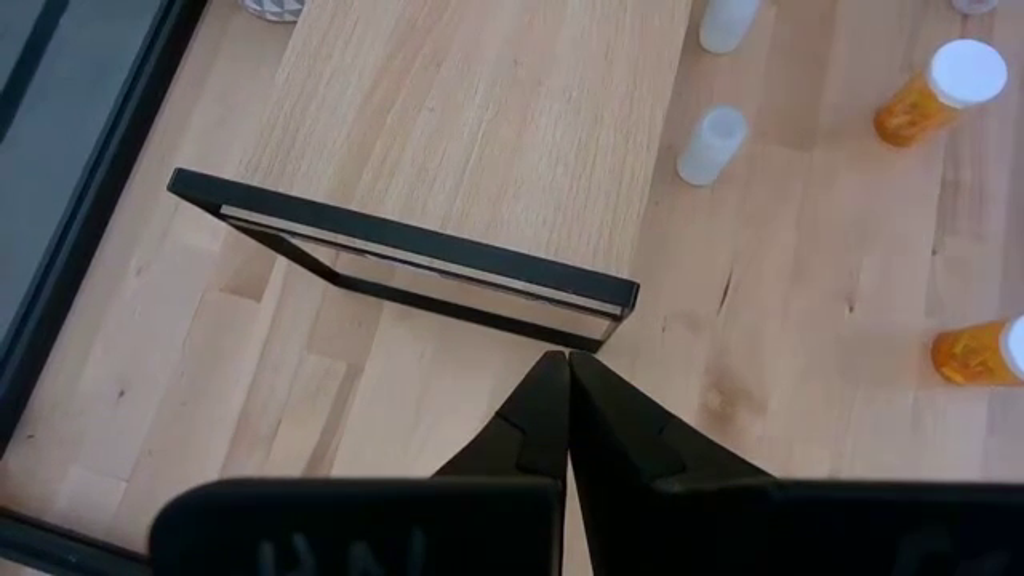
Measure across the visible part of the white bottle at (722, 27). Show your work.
Actual size ≈ 3.5 cm
Edges: (701, 27), (749, 27)
Apparent size = 749 - 701 = 48 px
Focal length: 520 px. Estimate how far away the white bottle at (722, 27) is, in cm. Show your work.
Depth = focal length * actual size / apparent size = 520 * 3.5 / 48 = 37.9 cm
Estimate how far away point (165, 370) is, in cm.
38.1
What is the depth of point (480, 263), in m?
0.206
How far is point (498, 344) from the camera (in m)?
0.373
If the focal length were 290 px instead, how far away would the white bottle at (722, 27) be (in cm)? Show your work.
Depth = focal length * actual size / apparent size = 290 * 3.5 / 48 = 21.1 cm
